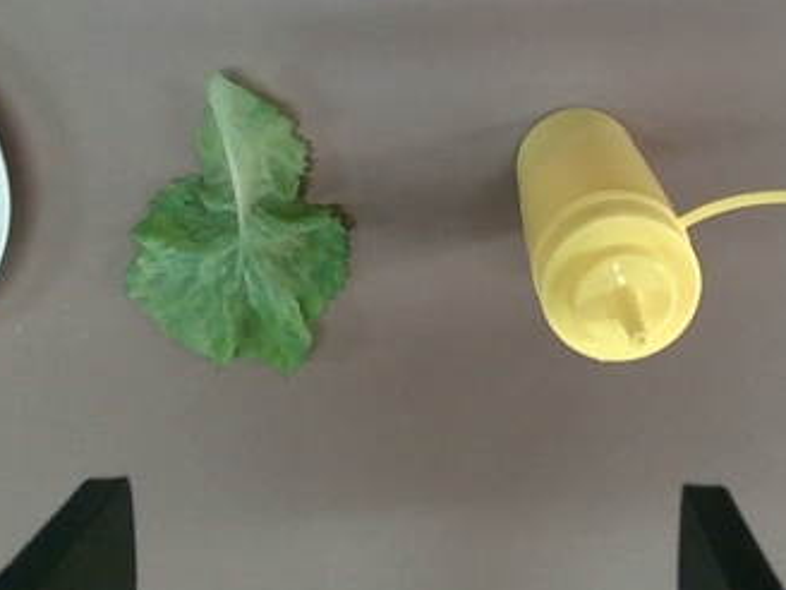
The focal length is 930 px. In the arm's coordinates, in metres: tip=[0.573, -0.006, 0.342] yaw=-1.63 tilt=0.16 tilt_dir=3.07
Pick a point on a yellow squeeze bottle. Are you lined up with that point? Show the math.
Yellow squeeze bottle: at (612, 260)
Where the gripper would land: (451, 104)
Offset right in the image ≈ 0.062 m
Offset up in the image ≈ -0.024 m
Image right, in the arm's axes = (cos(yaw), sin(yaw)) = (cos(-1.63), sin(-1.63)) = (-0.059, -0.998)
Image up, in the arm's axes = (-sin(yaw), cos(yaw)) = (0.998, -0.059)
Move = offset right × image right + offset up × image up = 0.062 × (-0.059, -0.998) + (-0.024) × (0.998, -0.059) = (-0.028, -0.060) m
Target = tip + move = (0.573, -0.006) + (-0.028, -0.060) = (0.545, -0.066) m
Length of the move = √((-0.028)² + (-0.060)²) = 0.066 m
Lined up (within 0.02 m)? 0.066 ≥ 0.02, so no
